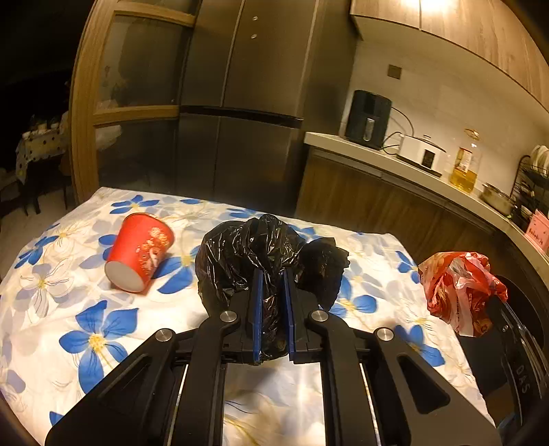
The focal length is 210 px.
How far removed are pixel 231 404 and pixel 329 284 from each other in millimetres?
131

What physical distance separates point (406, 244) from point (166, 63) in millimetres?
1540

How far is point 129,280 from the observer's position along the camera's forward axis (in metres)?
0.18

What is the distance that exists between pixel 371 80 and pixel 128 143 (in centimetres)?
147.5

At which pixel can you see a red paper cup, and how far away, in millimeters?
(139,257), 188 millimeters

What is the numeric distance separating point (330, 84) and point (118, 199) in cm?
98.7

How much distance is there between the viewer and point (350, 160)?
2.532 ft

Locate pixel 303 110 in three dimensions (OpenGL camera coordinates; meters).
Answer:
(0.115, 0.434, -0.719)

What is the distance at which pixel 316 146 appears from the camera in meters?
0.80

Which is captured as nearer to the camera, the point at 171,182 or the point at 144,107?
the point at 144,107

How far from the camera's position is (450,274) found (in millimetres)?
133

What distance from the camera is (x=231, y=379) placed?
0.475 ft

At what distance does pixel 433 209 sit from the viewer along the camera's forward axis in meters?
0.66

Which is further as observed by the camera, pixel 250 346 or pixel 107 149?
pixel 107 149

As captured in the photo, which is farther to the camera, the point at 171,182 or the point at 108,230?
the point at 171,182

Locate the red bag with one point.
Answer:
(460, 288)

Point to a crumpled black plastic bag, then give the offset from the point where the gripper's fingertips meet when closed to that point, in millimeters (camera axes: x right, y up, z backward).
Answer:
(240, 254), offset (-18, 18, 10)

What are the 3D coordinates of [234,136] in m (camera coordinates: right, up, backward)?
(-0.167, 0.379, -0.844)

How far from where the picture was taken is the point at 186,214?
37.3cm

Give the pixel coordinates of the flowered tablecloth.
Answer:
(86, 326)

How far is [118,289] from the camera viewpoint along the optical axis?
19.0 centimetres
